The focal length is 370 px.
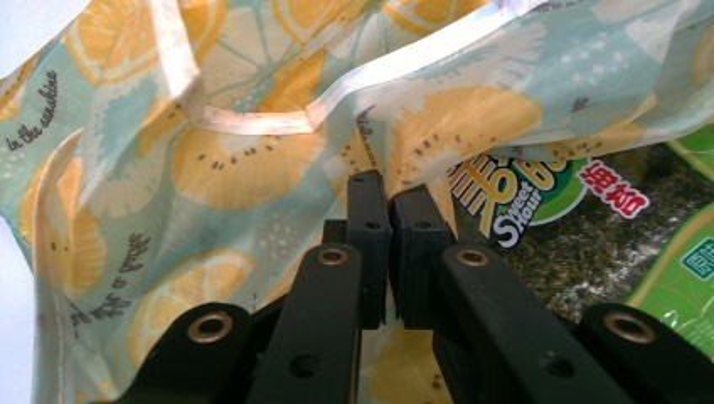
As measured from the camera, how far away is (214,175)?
101 millimetres

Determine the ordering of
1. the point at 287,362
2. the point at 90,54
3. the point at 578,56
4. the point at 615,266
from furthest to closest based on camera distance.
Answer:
the point at 90,54 → the point at 615,266 → the point at 578,56 → the point at 287,362

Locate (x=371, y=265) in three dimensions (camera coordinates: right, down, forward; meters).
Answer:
(0.003, 0.014, 0.082)

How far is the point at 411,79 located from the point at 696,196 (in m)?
0.10

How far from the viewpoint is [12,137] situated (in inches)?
5.26

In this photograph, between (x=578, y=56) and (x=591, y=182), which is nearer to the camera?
(x=578, y=56)

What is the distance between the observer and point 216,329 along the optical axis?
0.06 m

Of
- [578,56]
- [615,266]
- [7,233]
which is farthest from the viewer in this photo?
[7,233]

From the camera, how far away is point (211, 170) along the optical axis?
10.0 centimetres

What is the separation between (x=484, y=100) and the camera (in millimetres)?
92

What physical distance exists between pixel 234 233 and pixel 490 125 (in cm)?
7.7

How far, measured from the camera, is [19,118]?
132mm

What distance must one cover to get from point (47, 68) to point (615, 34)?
0.18m

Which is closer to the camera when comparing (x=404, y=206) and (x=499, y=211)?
(x=404, y=206)

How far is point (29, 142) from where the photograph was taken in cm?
13.4

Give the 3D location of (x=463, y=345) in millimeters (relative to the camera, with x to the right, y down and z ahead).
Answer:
(19, 26, 66)

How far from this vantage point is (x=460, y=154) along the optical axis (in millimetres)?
95

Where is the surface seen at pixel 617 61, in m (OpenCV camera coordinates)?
(0.060, -0.032, 0.083)

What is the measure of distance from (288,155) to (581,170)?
0.313 ft

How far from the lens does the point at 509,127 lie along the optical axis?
0.09m

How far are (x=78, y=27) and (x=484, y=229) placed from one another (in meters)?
0.15

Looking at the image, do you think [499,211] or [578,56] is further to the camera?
[499,211]

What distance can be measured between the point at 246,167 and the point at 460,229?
0.07 m
